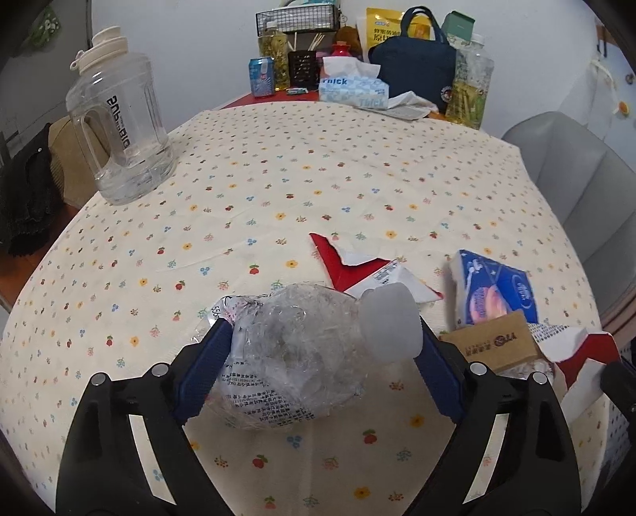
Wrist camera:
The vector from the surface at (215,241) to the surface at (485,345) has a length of 19.1 centimeters.
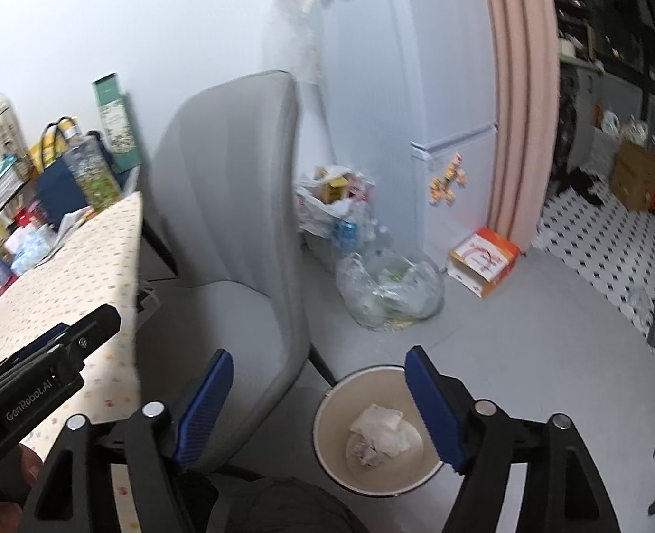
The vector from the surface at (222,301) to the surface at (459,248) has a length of 92.5 centimeters.
